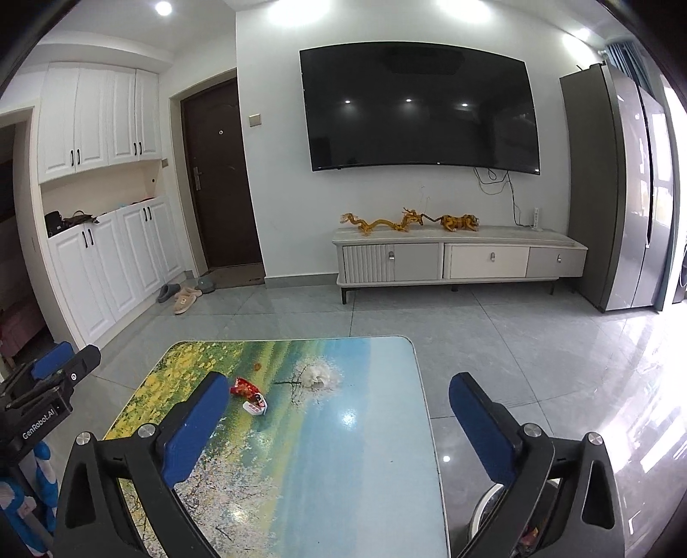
Input: hey which is further back, the surface at <416, 262> or the surface at <317, 280>
Output: the surface at <317, 280>
Input: In this picture, how far from the camera is the surface at <239, 267>? Measure in metres.
Output: 2.56 m
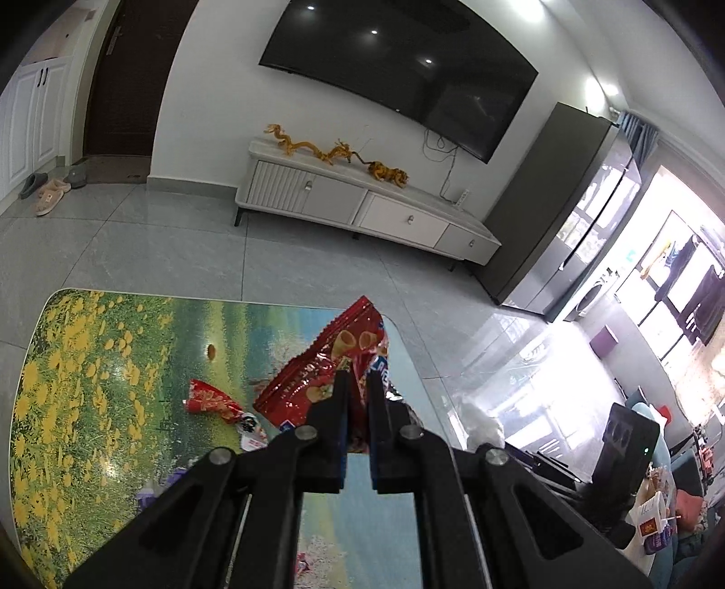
Input: hey which is further back, the surface at <245, 329> or the surface at <383, 167>
Output: the surface at <383, 167>
Input: In this picture, how far from the camera is the surface at <418, 292>? Measure in metres.
Output: 1.59 m
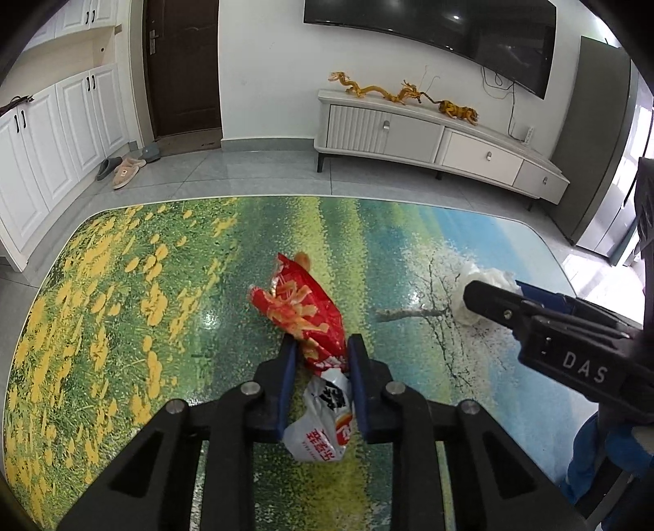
Input: hey which is further back, the surface at <275, 446> or the surface at <406, 107>
Output: the surface at <406, 107>
Input: In this picture, how far from the camera is the surface at <272, 486>? Measure in metres.
Output: 0.08 m
